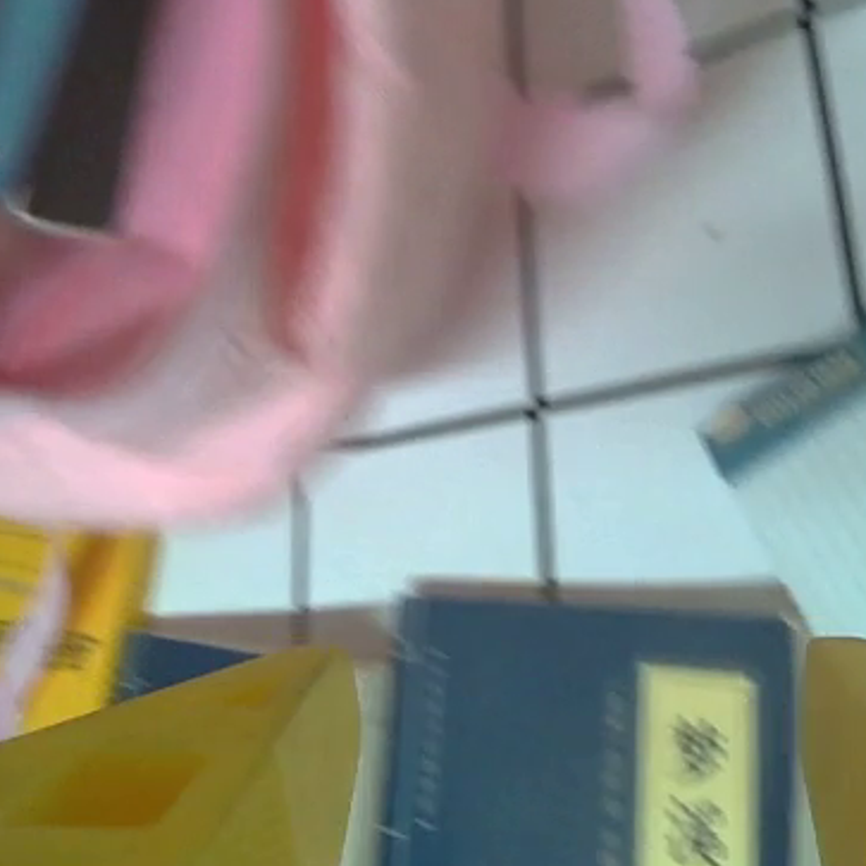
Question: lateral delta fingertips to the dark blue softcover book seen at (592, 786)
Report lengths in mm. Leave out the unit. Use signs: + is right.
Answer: +7

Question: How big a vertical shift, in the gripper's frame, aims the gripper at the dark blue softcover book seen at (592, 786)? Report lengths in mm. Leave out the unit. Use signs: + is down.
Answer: +140

